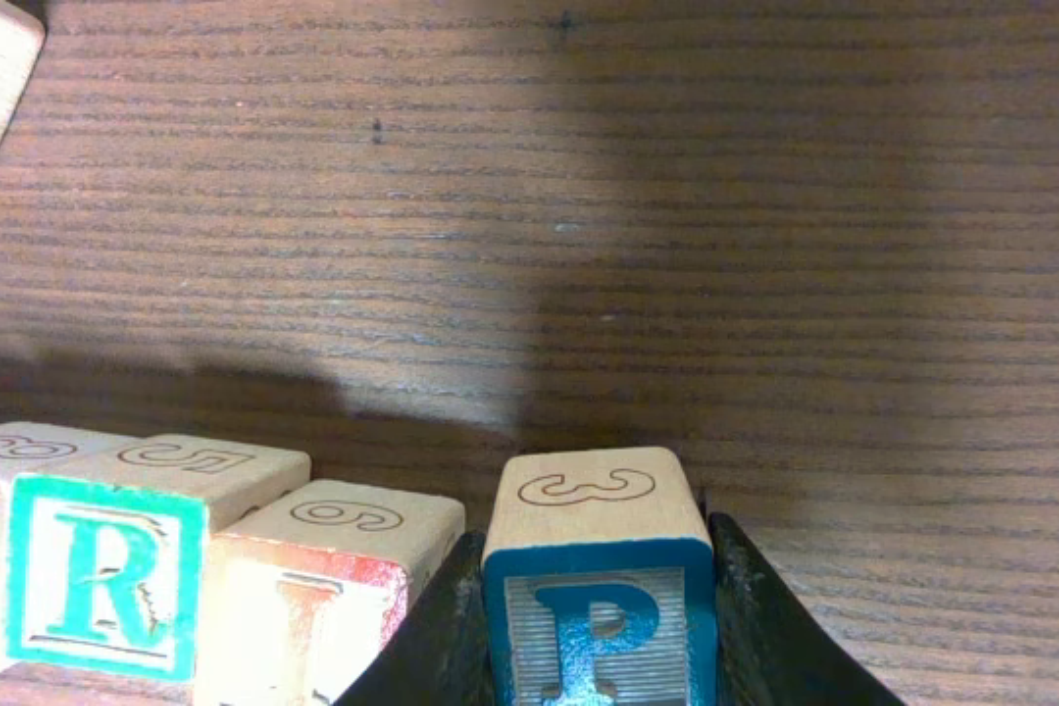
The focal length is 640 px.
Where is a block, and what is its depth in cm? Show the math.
Pixel: (597, 557)
Edges: (485, 576), (712, 576)
Size in pixels = 712 - 485 = 227 px
Physical size: about 2.9 cm
Distance = focal length * physical size / size in pixels = 640 * 2.9 / 227 = 8.2 cm
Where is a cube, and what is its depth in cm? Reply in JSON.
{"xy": [118, 516], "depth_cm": 8.9}
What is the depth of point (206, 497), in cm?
9.0
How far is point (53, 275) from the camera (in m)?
0.12
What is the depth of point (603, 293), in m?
0.11
